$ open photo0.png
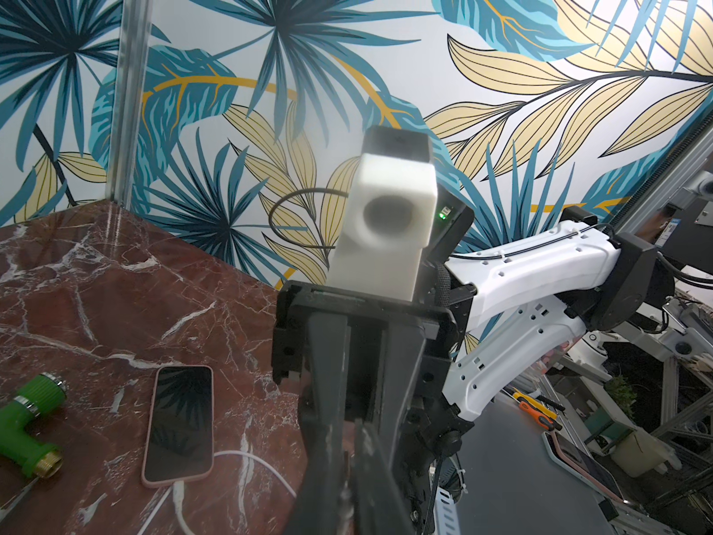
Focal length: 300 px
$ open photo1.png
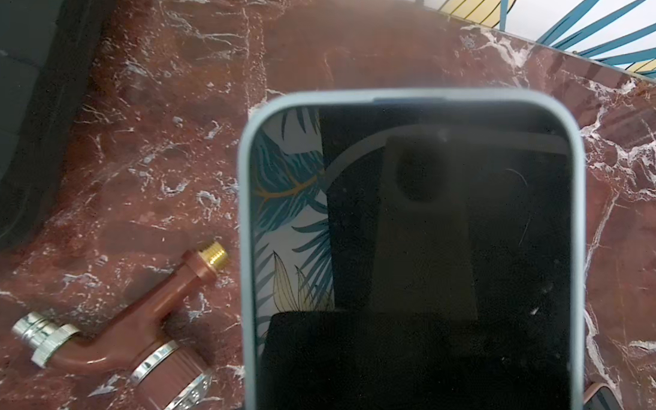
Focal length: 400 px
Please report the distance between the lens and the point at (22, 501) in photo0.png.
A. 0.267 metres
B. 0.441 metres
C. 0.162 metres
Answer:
A
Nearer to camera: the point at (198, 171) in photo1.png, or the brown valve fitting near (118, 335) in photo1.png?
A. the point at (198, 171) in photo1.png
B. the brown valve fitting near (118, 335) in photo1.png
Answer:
B
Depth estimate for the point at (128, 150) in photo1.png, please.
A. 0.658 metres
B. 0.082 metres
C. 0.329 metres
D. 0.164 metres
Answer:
C
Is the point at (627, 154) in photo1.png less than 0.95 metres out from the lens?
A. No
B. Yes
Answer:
B
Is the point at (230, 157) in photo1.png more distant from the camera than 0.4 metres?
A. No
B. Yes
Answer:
A
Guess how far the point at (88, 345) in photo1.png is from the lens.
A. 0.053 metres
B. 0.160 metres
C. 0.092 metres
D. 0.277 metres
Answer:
D
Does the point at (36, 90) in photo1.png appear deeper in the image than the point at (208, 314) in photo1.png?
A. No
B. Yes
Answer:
A
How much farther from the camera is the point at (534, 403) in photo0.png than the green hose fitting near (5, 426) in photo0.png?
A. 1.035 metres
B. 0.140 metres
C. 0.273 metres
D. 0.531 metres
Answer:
D
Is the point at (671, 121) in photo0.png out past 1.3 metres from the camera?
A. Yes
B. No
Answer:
B
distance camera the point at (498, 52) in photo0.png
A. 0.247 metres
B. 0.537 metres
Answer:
B
